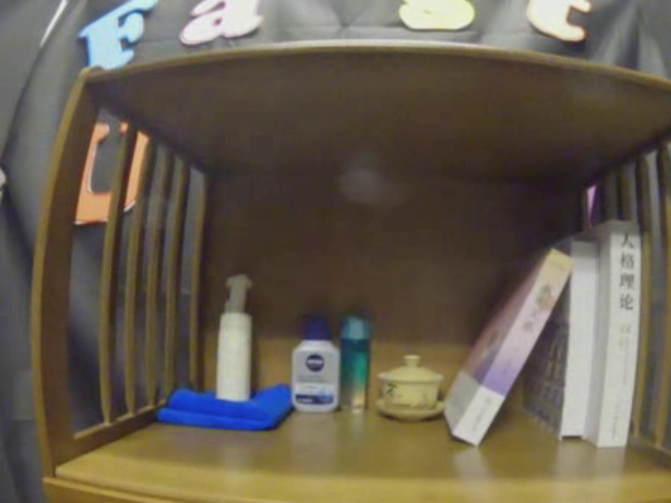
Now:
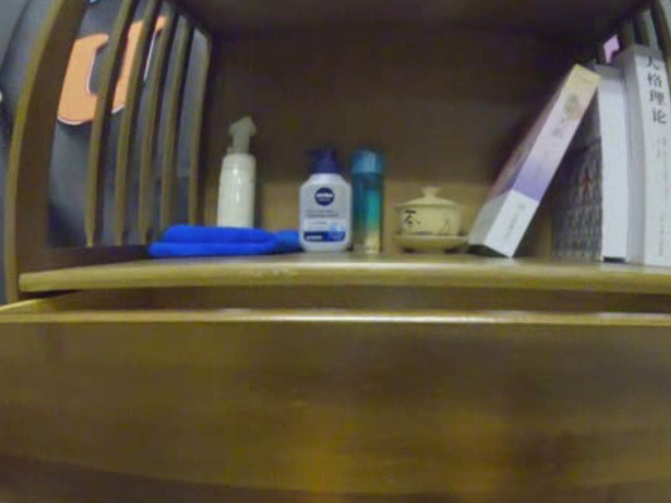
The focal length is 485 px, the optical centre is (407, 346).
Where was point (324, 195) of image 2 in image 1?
[315, 362]
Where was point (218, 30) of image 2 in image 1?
[214, 167]
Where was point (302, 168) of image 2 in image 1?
[294, 330]
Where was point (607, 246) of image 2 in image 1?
[566, 427]
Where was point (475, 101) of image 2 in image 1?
[458, 255]
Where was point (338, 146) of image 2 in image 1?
[328, 309]
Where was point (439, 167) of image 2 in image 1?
[422, 325]
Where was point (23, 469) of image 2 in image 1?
out of view
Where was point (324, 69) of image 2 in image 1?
[316, 221]
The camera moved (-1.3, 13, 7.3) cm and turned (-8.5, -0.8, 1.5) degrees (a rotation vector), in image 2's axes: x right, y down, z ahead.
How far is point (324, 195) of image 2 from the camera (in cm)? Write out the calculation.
Same point in image 1: (315, 362)
Lens distortion: too large to triangulate
Estimated depth ≈ 52.6 cm
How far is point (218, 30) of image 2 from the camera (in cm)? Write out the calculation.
Same point in image 1: (214, 167)
Lens distortion: too large to triangulate
Estimated depth ≈ 47.2 cm
